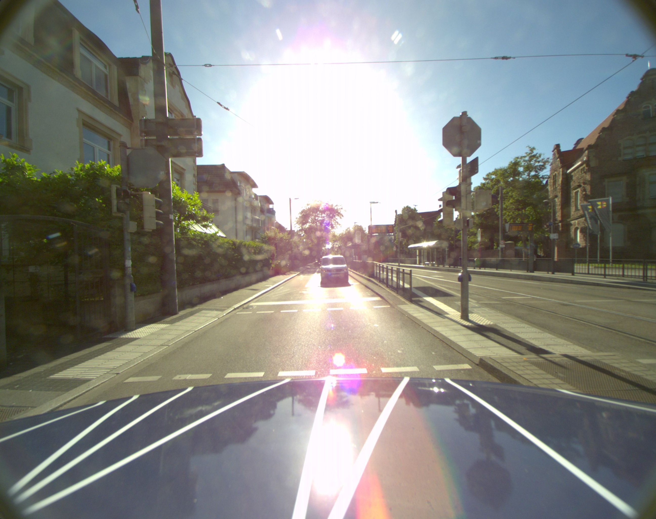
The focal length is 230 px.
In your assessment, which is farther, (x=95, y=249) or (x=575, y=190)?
(x=575, y=190)

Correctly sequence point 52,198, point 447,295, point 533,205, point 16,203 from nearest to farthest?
point 16,203 → point 52,198 → point 447,295 → point 533,205

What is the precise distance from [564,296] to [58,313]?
14650mm

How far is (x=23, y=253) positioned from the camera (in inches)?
196

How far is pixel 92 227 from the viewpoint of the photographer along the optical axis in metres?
4.99

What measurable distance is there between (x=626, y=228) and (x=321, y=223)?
51569 mm

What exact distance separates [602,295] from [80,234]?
15.5 m

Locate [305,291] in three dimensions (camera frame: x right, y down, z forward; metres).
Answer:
(-1.25, 1.54, 11.98)

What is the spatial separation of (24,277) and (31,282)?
15cm

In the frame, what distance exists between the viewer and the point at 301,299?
386 inches

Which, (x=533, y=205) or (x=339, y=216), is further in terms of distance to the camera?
(x=339, y=216)

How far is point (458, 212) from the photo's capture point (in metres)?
4.86

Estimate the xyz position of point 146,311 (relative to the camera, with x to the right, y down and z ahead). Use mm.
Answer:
(-4664, 1260, 5888)

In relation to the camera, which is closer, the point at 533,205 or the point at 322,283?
the point at 322,283

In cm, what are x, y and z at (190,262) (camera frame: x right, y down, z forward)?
(-452, 0, 750)

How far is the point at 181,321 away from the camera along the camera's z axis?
6347mm

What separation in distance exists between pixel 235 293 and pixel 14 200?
7190 millimetres

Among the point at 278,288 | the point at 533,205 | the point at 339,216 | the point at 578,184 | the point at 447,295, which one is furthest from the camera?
the point at 339,216

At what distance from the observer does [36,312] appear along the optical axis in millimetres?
5020

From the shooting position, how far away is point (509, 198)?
3343 centimetres

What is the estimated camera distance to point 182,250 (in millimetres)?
7100

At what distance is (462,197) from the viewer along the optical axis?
469cm

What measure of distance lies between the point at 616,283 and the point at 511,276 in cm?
492
